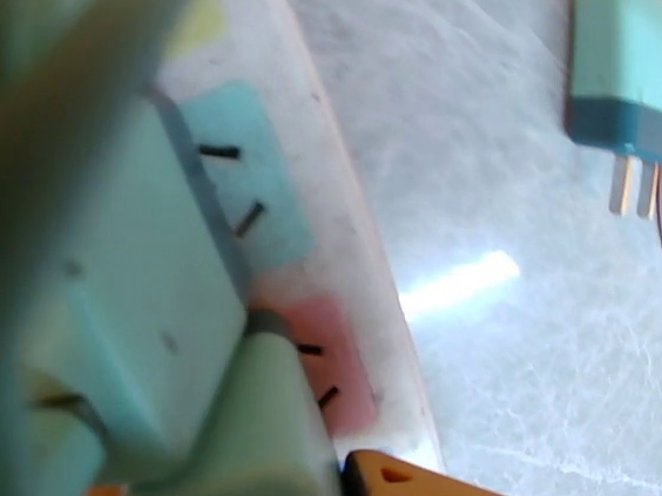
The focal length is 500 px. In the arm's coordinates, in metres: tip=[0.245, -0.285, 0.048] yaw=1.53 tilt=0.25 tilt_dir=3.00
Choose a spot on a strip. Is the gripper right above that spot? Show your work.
Strip: at (301, 123)
Where the gripper would land: (261, 364)
Offset right in the picture ≈ 0.005 m
Offset up in the picture ≈ 0.064 m
Picture right, in the arm's axes = (cos(yaw), sin(yaw)) = (cos(1.53), sin(1.53)) = (0.041, 0.999)
Picture up, in the arm's axes = (-sin(yaw), cos(yaw)) = (-0.999, 0.041)
Move = offset right * picture right + offset up * picture up = 0.005 * (0.041, 0.999) + 0.064 * (-0.999, 0.041) = (-0.064, 0.008) m
New position = tip + move = (0.245, -0.285) + (-0.064, 0.008) = (0.181, -0.277) m
Distance to move = sqrt((-0.064)^2 + 0.008^2) = 0.064 m
Lined up (within 0.02 m)? 0.064 >= 0.02, so no
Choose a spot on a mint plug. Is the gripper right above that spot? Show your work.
Mint plug: at (256, 452)
Where the gripper would land: (261, 364)
Offset right in the picture ≈ -0.003 m
Offset up in the picture ≈ 0.028 m (measured in the arm's xy plane; from this camera angle, the point appears below the landing spot)
Picture right, in the arm's axes = (cos(yaw), sin(yaw)) = (cos(1.53), sin(1.53)) = (0.041, 0.999)
Picture up, in the arm's axes = (-sin(yaw), cos(yaw)) = (-0.999, 0.041)
Move = offset right * picture right + offset up * picture up = -0.003 * (0.041, 0.999) + 0.028 * (-0.999, 0.041) = (-0.028, -0.002) m
New position = tip + move = (0.245, -0.285) + (-0.028, -0.002) = (0.217, -0.287) m
Distance to move = sqrt((-0.028)^2 + (-0.002)^2) = 0.028 m
Lined up (within 0.02 m)? 0.028 >= 0.02, so no
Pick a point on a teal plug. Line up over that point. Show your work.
Teal plug: at (637, 69)
Where the gripper would land: (261, 364)
Offset right in the picture ≈ 0.088 m
Offset up in the picture ≈ 0.084 m
Picture right, in the arm's axes = (cos(yaw), sin(yaw)) = (cos(1.53), sin(1.53)) = (0.041, 0.999)
Picture up, in the arm's axes = (-sin(yaw), cos(yaw)) = (-0.999, 0.041)
Move = offset right * picture right + offset up * picture up = 0.088 * (0.041, 0.999) + 0.084 * (-0.999, 0.041) = (-0.080, 0.091) m
New position = tip + move = (0.245, -0.285) + (-0.080, 0.091) = (0.165, -0.194) m
Distance to move = sqrt((-0.080)^2 + 0.091^2) = 0.121 m
Lined up before the move (within 0.02 m)? 0.121 >= 0.02, so no
